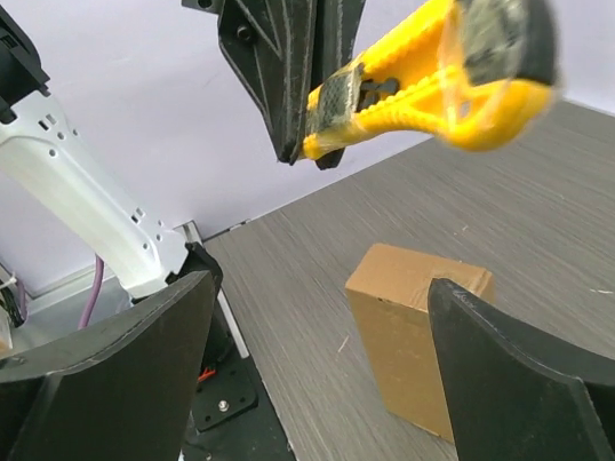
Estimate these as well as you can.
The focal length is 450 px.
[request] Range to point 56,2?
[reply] 0.575 metres
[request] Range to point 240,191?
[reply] 0.807 metres
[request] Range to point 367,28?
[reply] 0.743 metres
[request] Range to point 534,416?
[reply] 0.075 metres
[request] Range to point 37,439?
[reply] 0.064 metres
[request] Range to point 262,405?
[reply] 0.476 metres
